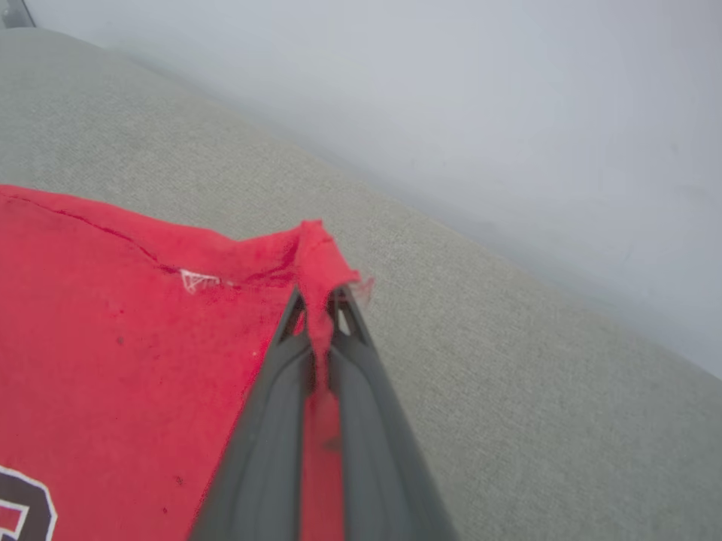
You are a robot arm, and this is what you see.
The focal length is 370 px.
How far is point 239,76 from me, looking through this camera?
54.4 centimetres

Give me the direct distance from point 318,182 to point 346,232.
7.5 centimetres

distance from camera to point 318,182?
37.5 centimetres

How do point 566,249 and point 663,478 compare, which is closer to the camera?
Point 663,478

Tell which is farther away: point 681,37 or point 509,28.
Point 509,28

Point 566,249 to point 239,76, how far?
52.1 centimetres

